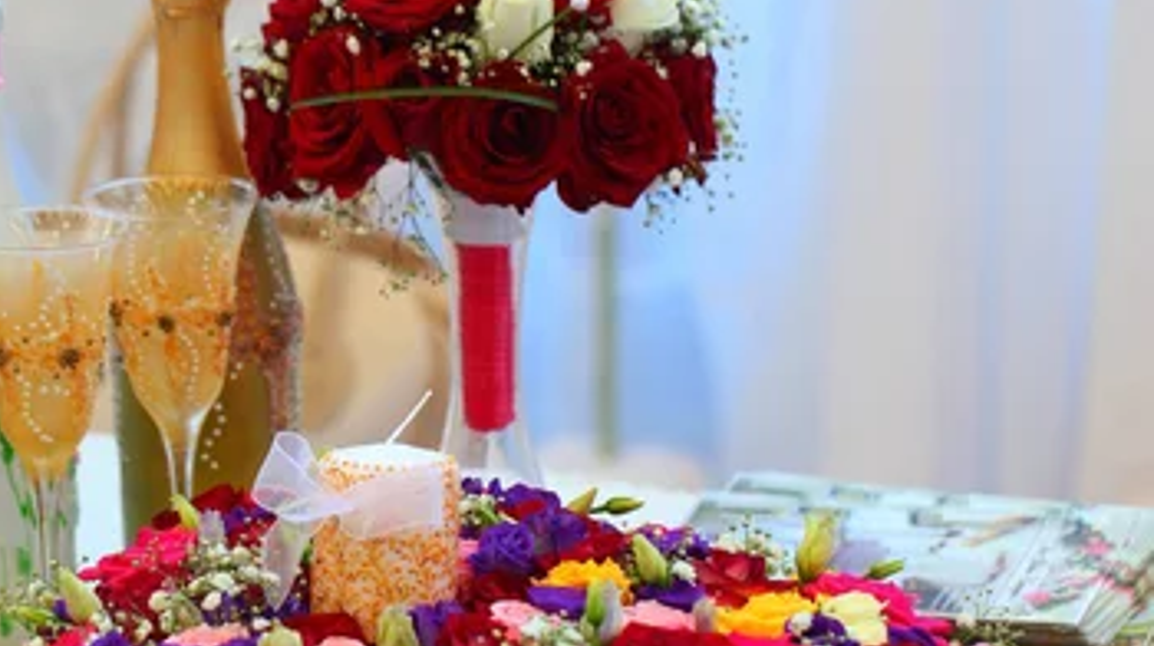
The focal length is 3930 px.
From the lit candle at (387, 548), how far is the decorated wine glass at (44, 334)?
0.18 m
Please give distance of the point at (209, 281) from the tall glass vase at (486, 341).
0.13 m
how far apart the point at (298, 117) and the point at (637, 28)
0.15 m
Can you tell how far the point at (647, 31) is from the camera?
1.68 m
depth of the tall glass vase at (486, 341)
1.74 m
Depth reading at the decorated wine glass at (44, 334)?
1.63 m
